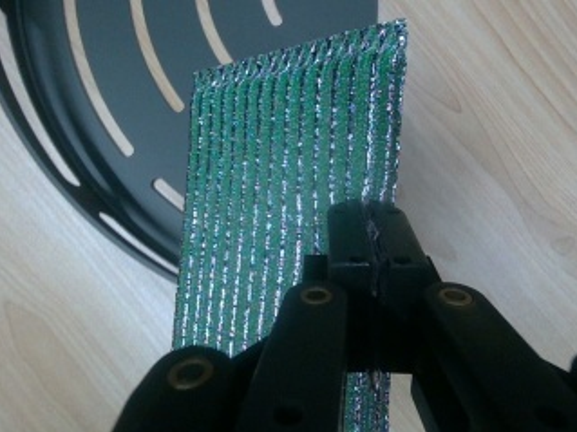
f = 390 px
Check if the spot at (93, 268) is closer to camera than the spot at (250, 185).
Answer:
Nope
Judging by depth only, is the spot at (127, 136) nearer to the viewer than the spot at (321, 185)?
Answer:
Nope
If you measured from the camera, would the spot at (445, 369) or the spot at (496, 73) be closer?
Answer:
The spot at (445, 369), I think.
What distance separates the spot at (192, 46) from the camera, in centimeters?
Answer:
25 cm, roughly.
